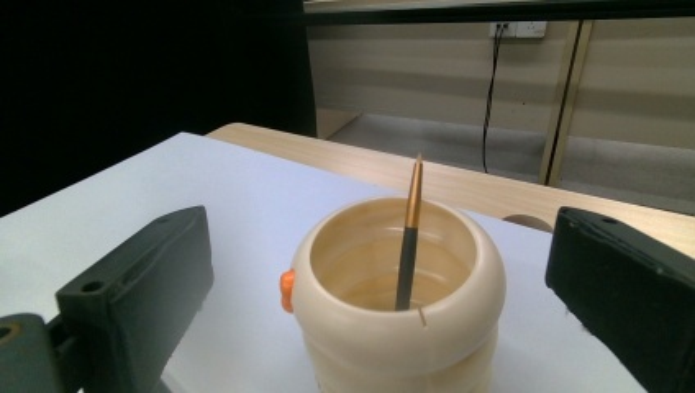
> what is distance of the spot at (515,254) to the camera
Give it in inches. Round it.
11
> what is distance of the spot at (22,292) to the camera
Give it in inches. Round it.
13
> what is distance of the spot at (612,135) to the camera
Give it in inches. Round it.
47
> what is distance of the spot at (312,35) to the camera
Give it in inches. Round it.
65
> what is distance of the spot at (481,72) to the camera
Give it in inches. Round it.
51
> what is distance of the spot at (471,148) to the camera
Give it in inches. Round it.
67
